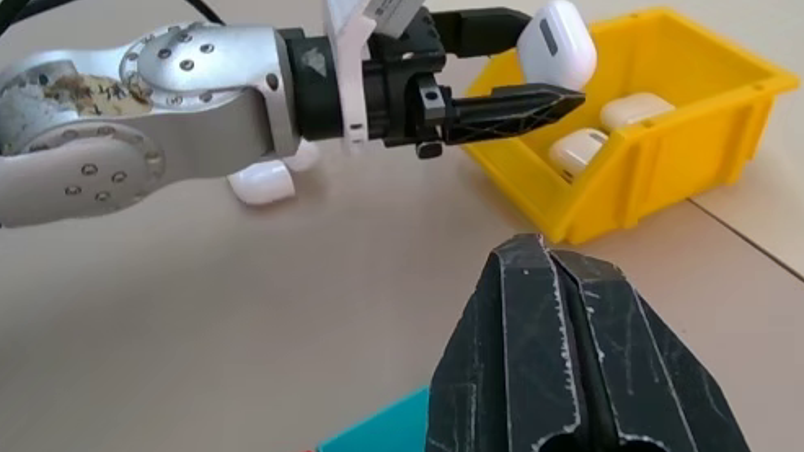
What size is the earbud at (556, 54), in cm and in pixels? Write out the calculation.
Physical size ~ 4.3 cm
Edge pixels: (556, 0), (556, 85)
Apparent size = 85 - 0 = 85 px
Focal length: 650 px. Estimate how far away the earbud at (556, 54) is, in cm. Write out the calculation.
Depth = focal length * physical size / apparent size = 650 * 4.3 / 85 = 32.9 cm
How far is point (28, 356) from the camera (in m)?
0.298
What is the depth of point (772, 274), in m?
0.362
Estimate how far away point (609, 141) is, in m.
0.313
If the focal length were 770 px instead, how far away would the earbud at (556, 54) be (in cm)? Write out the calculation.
Depth = focal length * physical size / apparent size = 770 * 4.3 / 85 = 39.0 cm
